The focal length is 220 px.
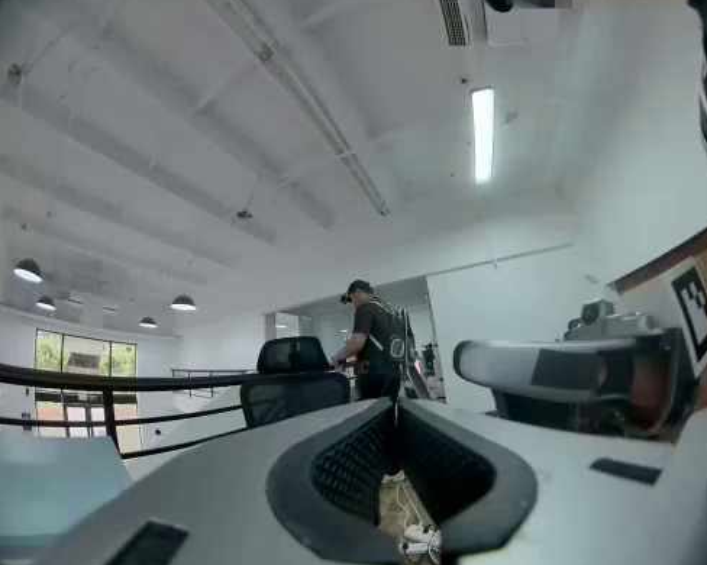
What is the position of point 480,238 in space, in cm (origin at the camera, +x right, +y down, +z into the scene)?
(187.7, -68.9, 289.8)

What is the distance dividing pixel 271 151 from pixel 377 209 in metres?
1.814

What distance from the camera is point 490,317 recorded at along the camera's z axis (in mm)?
2635

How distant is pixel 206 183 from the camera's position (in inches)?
121.20

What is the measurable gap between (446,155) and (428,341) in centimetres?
353.3

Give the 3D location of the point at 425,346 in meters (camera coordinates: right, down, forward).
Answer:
(1.473, 1.353, 4.252)

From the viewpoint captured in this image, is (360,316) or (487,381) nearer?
(487,381)

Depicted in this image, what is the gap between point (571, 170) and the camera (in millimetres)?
2023

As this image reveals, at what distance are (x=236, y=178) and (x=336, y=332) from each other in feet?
12.302

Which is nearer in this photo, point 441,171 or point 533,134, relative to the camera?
point 533,134

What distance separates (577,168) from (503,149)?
3.832 ft

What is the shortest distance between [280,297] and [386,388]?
136.18 inches

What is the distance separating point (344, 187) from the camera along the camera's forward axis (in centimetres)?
340.1

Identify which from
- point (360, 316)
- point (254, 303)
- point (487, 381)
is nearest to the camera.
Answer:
point (487, 381)

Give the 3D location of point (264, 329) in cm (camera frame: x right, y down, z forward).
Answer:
(-193.3, 99.4, 458.3)

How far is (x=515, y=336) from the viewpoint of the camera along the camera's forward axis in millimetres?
2425

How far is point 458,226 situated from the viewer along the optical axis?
3.092 meters

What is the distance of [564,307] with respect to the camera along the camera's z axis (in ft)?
7.060

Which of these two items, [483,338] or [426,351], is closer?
[483,338]

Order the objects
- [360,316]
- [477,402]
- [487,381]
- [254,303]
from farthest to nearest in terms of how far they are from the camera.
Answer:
[254,303]
[477,402]
[360,316]
[487,381]

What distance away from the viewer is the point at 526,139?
77.48 inches

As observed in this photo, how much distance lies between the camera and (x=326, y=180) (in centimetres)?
325.5

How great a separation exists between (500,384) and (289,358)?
3.666 feet
